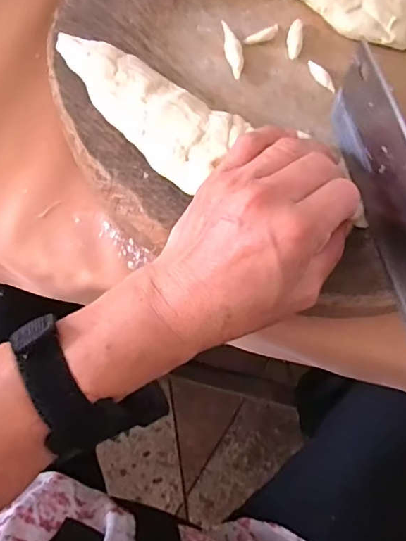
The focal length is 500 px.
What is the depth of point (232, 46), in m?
0.320
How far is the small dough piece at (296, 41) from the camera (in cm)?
32.8
